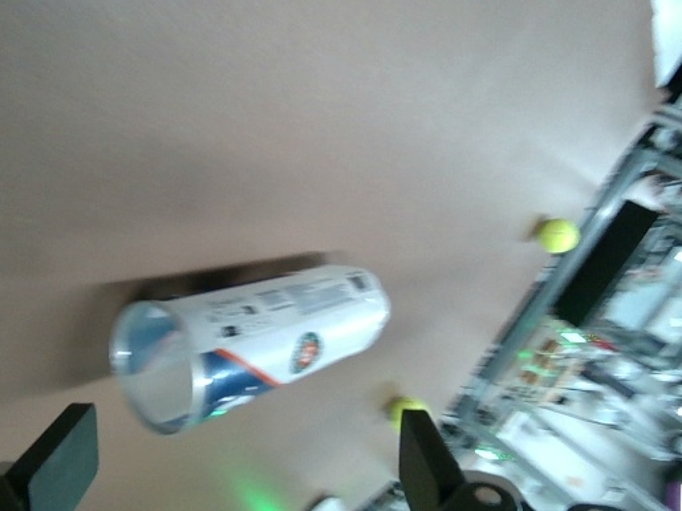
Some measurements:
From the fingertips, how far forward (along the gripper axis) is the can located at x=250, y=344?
12.6 cm
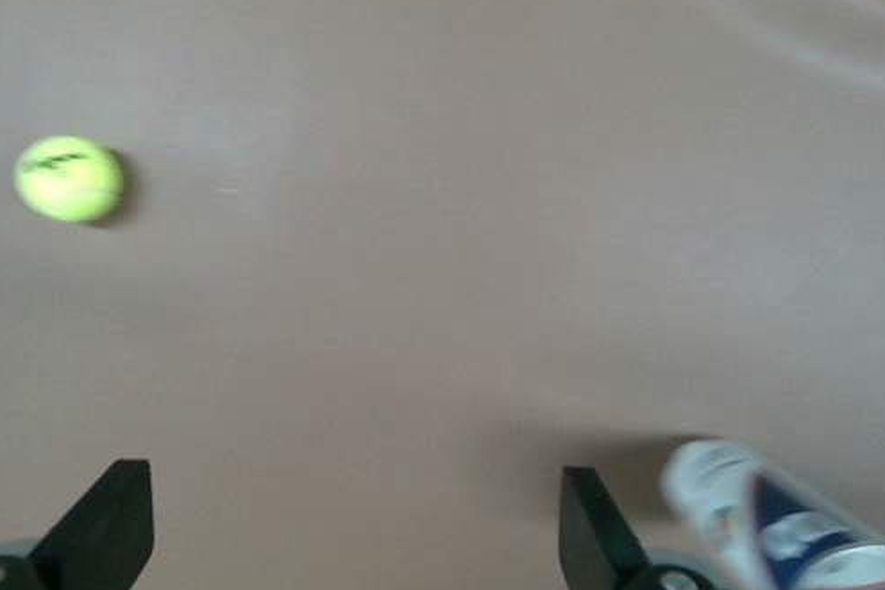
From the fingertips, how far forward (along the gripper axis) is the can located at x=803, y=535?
21.8 cm
